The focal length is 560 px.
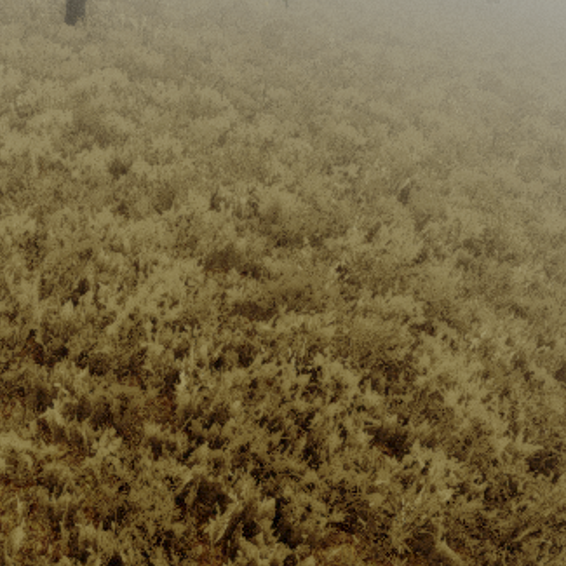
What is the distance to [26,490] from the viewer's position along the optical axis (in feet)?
10.8

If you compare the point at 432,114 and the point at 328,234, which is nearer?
the point at 328,234

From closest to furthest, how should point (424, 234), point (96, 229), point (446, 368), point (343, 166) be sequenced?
point (446, 368)
point (96, 229)
point (424, 234)
point (343, 166)

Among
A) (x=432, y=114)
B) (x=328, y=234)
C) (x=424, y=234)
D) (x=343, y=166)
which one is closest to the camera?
(x=328, y=234)

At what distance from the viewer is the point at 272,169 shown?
721 cm

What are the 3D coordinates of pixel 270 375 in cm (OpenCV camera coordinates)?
(-12, 67, 411)

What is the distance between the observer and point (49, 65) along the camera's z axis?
329 inches

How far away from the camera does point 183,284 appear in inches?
188

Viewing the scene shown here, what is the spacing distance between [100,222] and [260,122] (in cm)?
394

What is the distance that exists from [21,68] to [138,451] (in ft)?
24.4

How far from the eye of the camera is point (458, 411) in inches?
170

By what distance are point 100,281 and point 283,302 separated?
5.40 feet

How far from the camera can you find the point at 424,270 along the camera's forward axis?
7.03m

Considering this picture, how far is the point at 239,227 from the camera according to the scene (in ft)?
21.3

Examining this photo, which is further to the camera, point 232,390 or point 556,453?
point 556,453

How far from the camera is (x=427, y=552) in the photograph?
392cm

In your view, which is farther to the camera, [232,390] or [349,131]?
[349,131]

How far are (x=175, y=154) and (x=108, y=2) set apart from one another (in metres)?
7.92

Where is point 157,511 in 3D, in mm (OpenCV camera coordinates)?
(-682, 1215, 2926)

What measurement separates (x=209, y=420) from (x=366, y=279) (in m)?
2.52

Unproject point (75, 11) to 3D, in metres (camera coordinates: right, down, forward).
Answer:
(-4.10, -5.38, 10.35)

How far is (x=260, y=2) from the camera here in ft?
57.4

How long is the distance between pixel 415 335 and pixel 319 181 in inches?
83.4
